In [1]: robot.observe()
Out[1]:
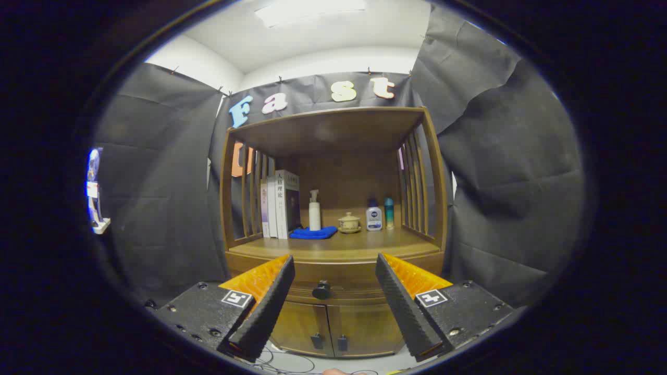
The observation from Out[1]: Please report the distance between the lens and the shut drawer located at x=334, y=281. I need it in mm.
305 millimetres

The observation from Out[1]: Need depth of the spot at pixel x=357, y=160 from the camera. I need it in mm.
681 millimetres

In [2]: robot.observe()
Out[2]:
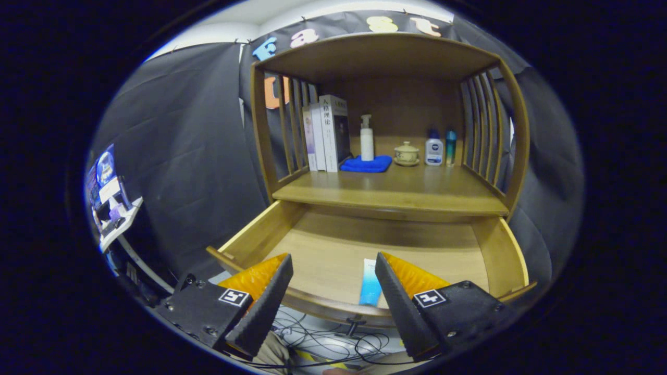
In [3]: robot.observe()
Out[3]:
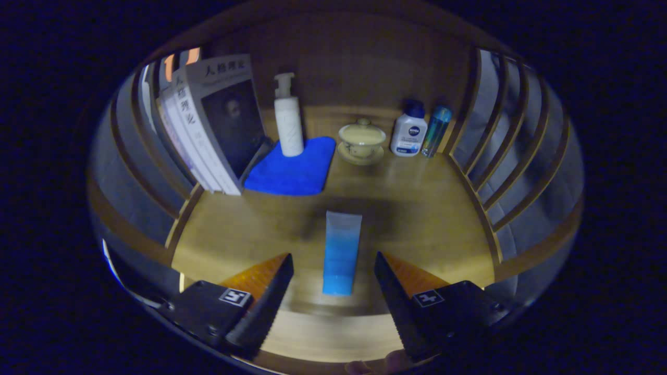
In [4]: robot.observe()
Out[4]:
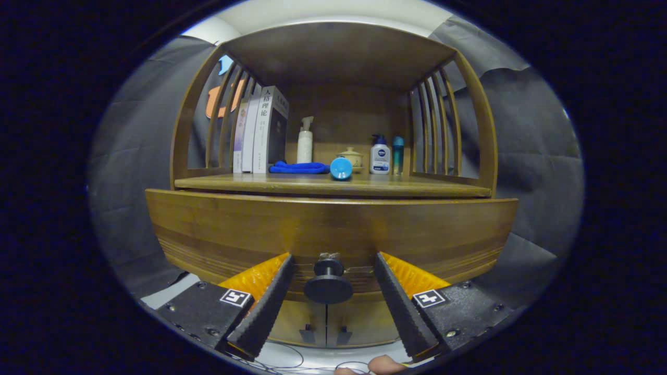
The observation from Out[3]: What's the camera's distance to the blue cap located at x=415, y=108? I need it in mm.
229 millimetres

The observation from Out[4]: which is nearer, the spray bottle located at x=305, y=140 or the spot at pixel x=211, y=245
The spot at pixel x=211, y=245

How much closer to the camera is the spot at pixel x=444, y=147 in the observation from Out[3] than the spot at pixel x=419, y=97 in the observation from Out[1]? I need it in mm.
705 millimetres

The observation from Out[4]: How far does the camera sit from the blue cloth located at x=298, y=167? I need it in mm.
377 millimetres

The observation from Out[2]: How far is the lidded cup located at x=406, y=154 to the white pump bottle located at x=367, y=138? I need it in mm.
146 millimetres

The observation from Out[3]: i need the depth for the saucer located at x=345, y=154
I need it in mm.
283 millimetres

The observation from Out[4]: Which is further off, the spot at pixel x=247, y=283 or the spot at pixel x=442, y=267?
The spot at pixel x=442, y=267

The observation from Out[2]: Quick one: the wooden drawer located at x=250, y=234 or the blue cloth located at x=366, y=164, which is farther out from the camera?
The blue cloth

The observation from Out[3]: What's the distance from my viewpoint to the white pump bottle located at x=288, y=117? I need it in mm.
247 millimetres

